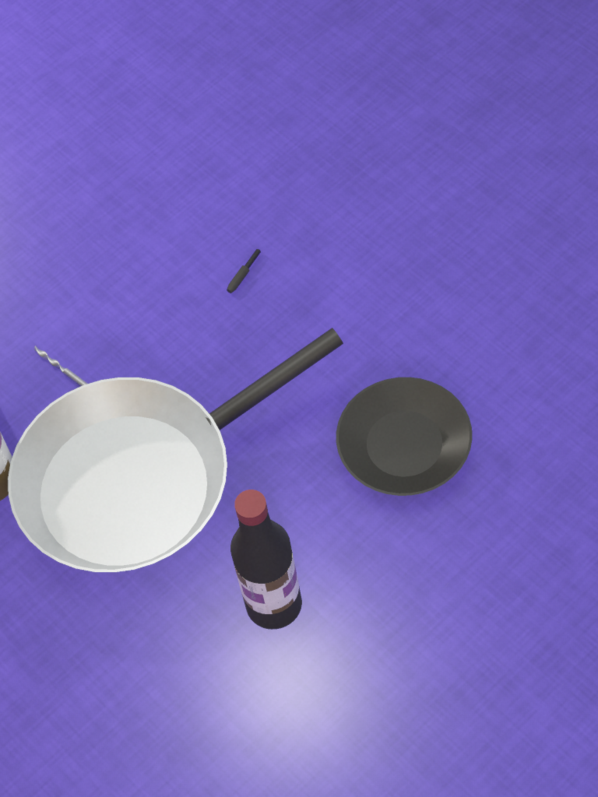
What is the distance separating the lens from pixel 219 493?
73.64 inches

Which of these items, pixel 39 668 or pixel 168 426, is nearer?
pixel 39 668

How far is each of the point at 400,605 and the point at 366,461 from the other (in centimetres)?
17.3

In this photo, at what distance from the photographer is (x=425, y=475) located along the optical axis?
1902 millimetres

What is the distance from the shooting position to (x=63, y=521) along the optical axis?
1916mm

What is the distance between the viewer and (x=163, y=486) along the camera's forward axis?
1928 mm

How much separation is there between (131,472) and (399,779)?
1.503 ft

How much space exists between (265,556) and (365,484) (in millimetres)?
222

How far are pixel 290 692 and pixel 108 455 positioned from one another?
13.79 inches

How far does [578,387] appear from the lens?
6.403 ft

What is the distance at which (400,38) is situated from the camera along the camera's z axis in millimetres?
2236

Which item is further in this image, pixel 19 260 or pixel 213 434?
pixel 19 260

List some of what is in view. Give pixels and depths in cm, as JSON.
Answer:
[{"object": "plate", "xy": [404, 436], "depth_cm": 193.4}, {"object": "pan", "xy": [130, 466], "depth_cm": 194.4}]

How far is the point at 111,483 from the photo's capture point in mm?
1935

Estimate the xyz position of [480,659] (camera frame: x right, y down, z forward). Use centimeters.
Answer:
(18.7, 26.9, 179.8)

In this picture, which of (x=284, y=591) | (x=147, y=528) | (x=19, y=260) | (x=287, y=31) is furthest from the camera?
(x=287, y=31)

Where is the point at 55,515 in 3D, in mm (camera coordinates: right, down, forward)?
(-267, 129, 1920)

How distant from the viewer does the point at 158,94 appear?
2222 millimetres
